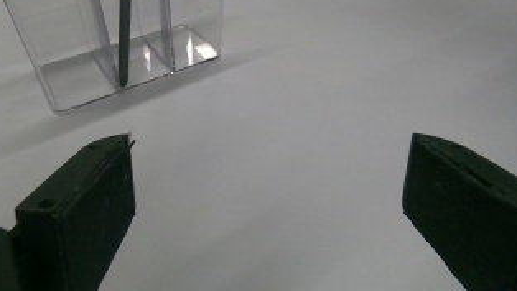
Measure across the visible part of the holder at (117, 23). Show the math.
True size ≈ 12.7 cm
Edges: (15, 23), (221, 23)
Size in the image = 221 - 15 = 206 px
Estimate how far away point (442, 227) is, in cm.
7.8
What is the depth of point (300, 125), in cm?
23.2
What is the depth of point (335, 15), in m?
0.33
